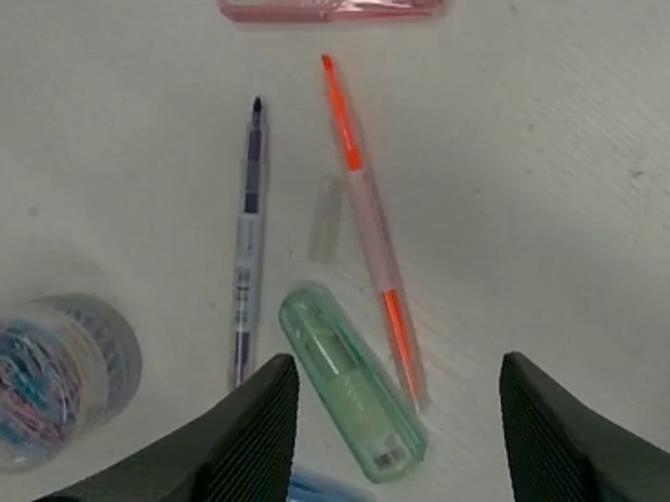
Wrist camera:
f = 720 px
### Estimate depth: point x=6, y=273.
32.0 cm

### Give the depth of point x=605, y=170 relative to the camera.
26.1 cm

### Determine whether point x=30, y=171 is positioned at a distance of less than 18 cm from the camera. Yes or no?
no

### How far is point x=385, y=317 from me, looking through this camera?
28.7 cm

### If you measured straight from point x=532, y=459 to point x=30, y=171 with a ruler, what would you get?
26.3 cm

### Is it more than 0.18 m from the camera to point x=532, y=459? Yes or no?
no

